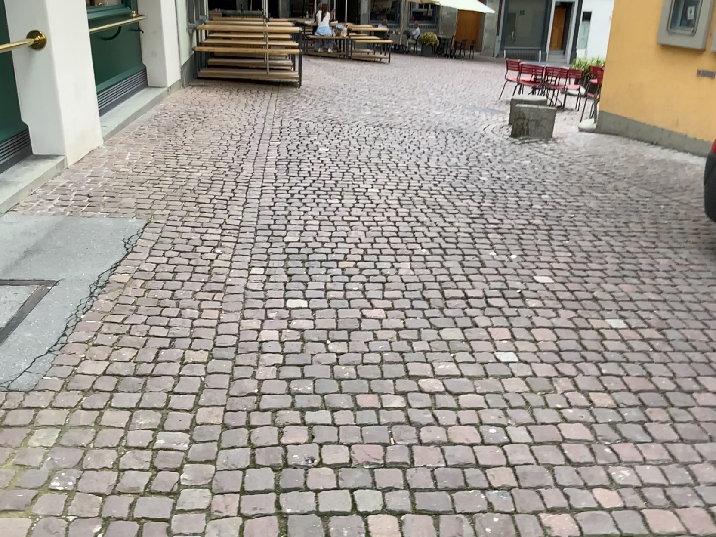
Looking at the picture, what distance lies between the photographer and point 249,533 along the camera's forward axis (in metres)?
2.00

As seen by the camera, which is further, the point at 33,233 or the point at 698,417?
the point at 33,233

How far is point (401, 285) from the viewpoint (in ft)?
12.3

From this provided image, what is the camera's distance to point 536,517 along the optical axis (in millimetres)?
2128

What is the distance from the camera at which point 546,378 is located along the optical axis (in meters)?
2.91

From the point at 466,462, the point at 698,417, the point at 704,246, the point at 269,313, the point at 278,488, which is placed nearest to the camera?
the point at 278,488

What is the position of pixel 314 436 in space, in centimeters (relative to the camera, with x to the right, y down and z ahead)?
(-16, 60, 244)

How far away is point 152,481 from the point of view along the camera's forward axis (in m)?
2.17

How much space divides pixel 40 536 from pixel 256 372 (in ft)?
3.55

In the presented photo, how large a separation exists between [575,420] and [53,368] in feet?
6.74

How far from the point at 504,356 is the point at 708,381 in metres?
0.89

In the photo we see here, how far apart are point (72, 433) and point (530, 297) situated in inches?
93.2

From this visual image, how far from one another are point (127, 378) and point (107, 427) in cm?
33

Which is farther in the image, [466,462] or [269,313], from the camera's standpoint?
[269,313]

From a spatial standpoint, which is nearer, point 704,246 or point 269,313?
point 269,313

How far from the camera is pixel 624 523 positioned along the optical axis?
2124 millimetres

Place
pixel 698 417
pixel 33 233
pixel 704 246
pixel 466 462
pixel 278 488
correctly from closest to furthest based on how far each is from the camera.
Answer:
1. pixel 278 488
2. pixel 466 462
3. pixel 698 417
4. pixel 33 233
5. pixel 704 246

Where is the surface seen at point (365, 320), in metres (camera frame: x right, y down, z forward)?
(0.04, 0.25, 3.34)

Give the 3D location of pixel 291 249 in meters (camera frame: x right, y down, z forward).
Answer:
(-0.40, -0.12, 4.19)

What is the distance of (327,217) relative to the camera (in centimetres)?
475

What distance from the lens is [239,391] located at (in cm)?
269

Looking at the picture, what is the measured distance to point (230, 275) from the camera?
377cm

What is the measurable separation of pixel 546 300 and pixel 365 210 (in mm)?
1682
